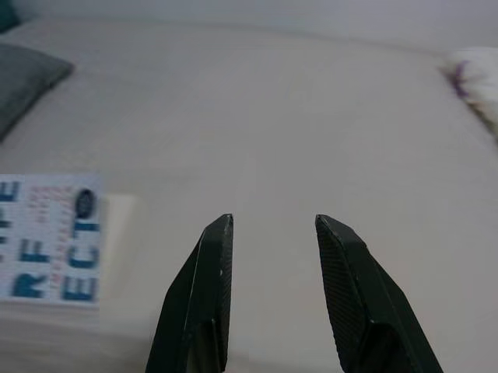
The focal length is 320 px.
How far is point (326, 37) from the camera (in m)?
0.860
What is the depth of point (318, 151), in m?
0.541
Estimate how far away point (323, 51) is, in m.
0.809
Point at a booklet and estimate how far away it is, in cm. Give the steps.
Location: (46, 236)
Opposite edges: (51, 174), (51, 304)
Apparent span = 304 - 174 = 130 px
Physical span: about 14.9 cm
Depth = focal length * physical span / apparent span = 320 * 14.9 / 130 = 36.7 cm
